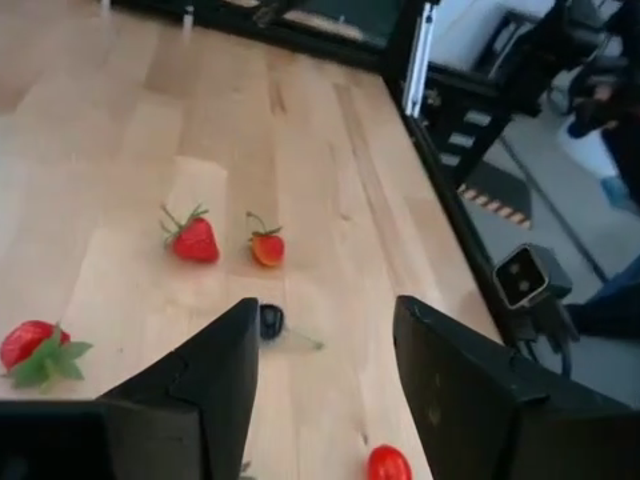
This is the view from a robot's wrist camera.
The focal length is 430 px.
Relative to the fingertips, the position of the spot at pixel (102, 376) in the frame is lower.
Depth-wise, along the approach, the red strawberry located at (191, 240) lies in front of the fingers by 18.6 cm.
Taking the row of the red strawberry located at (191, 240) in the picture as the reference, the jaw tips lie below it.
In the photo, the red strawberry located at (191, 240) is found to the left of the gripper.
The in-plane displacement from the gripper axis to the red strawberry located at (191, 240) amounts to 7.0 cm to the left and 4.5 cm down.
